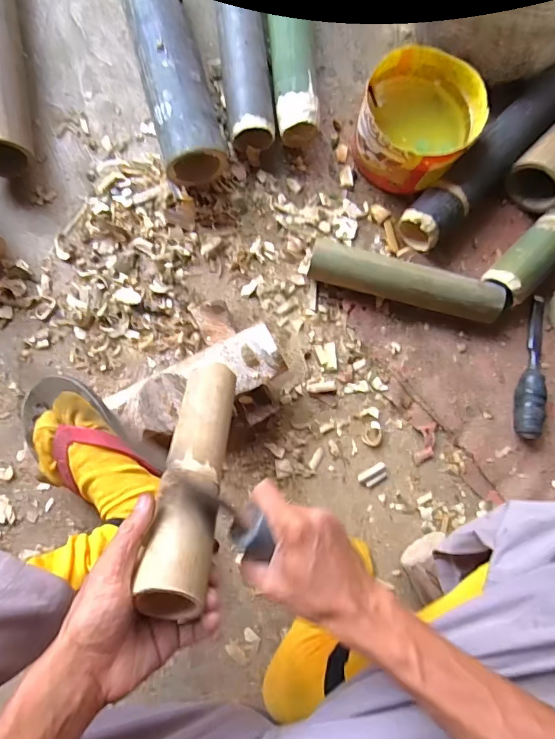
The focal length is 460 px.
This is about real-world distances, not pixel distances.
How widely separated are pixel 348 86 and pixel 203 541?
64.0 centimetres

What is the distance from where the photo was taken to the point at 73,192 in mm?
593

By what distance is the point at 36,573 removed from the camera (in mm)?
366

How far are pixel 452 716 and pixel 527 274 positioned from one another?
0.50m

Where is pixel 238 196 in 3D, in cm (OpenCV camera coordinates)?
(-5.3, -23.4, 61.6)

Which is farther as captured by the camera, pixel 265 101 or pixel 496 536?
pixel 265 101

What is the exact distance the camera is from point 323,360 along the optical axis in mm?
608

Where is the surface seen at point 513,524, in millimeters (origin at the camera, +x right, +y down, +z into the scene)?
(217, 142, 419)

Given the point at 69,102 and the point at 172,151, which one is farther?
the point at 69,102

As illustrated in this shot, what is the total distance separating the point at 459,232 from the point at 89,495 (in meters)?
0.57

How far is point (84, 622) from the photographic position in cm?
28.5

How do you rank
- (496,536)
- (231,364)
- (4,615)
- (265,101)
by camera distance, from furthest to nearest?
(265,101) → (231,364) → (496,536) → (4,615)

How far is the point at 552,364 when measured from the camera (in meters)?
0.63

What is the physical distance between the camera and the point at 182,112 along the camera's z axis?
1.730 ft

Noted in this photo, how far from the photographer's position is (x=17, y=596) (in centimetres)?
34.2

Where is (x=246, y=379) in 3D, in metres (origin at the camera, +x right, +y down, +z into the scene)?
(-0.036, 0.012, 0.530)

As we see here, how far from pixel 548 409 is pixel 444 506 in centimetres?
19.7

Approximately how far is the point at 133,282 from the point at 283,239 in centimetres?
20.7

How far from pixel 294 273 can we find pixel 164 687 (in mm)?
543

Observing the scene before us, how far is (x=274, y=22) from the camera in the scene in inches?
23.49

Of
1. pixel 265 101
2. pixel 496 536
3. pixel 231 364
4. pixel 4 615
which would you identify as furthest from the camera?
pixel 265 101

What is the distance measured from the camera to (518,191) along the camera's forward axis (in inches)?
25.37

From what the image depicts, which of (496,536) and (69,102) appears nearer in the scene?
(496,536)
